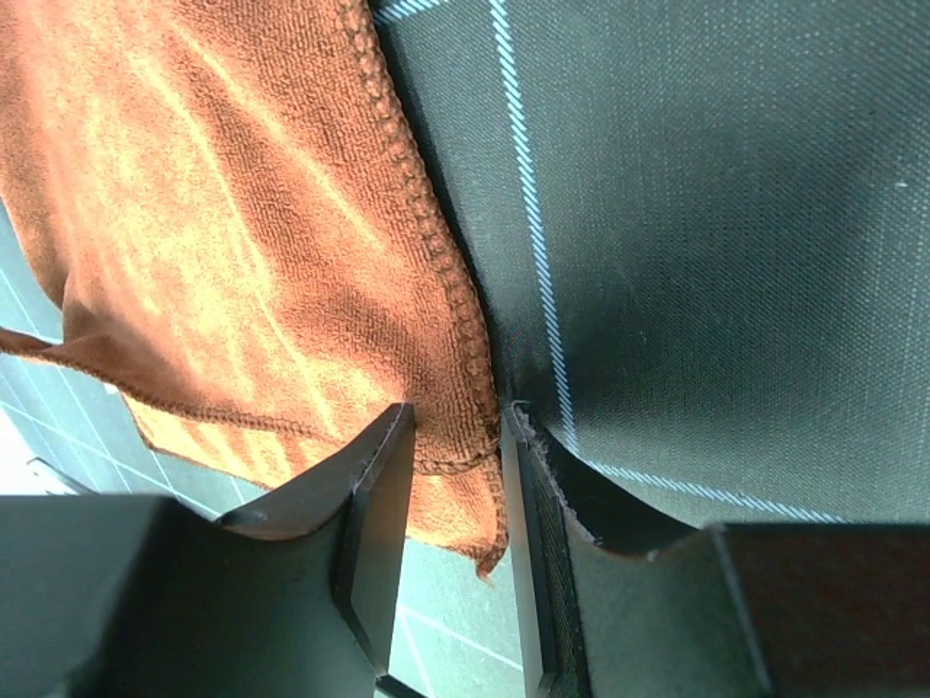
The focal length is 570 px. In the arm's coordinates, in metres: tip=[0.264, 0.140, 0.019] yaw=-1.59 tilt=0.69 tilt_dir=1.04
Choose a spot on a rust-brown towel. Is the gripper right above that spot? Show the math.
Rust-brown towel: at (247, 247)
Going straight down, the gripper lands at: (465, 409)
Offset right in the picture ≈ -0.080 m
Offset up in the picture ≈ 0.028 m
Picture right, in the arm's axes = (cos(yaw), sin(yaw)) = (cos(-1.59), sin(-1.59)) = (-0.019, -1.000)
Picture up, in the arm's axes = (-sin(yaw), cos(yaw)) = (1.000, -0.019)
Move = offset right × picture right + offset up × picture up = -0.080 × (-0.019, -1.000) + 0.028 × (1.000, -0.019) = (0.030, 0.079) m
Target = tip + move = (0.264, 0.140) + (0.030, 0.079) = (0.294, 0.219) m
Distance to move = √(0.030² + 0.079²) = 0.085 m
Lined up (within 0.02 m)? 0.085 ≥ 0.02, so no
